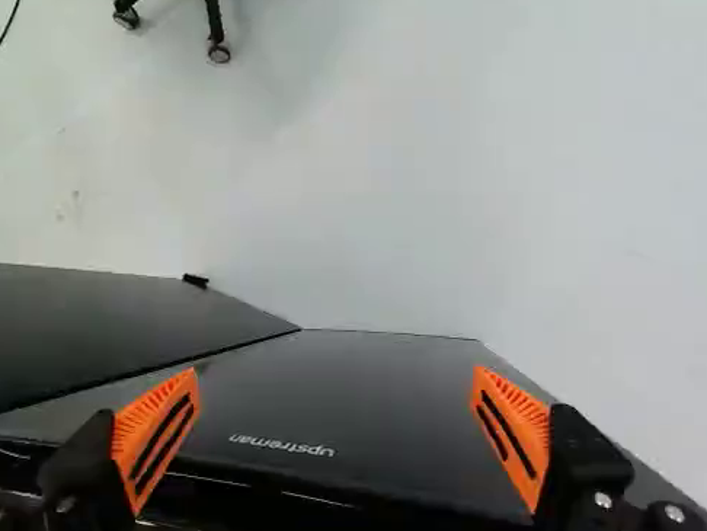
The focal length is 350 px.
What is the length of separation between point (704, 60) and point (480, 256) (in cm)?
68.5

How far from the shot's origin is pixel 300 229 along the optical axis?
101.9 centimetres

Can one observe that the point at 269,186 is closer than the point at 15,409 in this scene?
No

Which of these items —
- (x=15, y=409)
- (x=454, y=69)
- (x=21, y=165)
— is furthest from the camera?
(x=21, y=165)

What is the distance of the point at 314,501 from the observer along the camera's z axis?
0.510 feet

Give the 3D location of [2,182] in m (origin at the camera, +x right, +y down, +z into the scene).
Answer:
(-1.336, -0.318, 1.261)

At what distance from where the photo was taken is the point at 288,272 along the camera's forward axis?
101.2cm

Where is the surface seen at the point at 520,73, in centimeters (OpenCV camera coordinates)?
(42.1, -48.6, 95.2)

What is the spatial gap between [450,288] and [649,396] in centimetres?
51.5

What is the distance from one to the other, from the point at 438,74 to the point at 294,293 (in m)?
0.707

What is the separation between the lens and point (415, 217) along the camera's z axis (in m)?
0.960

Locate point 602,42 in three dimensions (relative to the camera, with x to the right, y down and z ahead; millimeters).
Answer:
(610, -543, 923)

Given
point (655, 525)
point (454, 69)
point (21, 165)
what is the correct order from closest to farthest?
point (655, 525) → point (454, 69) → point (21, 165)

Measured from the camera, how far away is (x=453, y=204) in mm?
946

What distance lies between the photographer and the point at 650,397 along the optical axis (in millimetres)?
811

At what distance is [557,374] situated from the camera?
0.852 meters

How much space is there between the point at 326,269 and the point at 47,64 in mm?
1325

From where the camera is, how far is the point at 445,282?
36.48 inches

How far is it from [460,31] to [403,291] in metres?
0.704

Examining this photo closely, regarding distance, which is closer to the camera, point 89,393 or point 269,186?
point 89,393

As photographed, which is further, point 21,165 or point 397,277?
point 21,165

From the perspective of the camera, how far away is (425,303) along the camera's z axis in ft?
3.050

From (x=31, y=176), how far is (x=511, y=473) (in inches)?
67.46
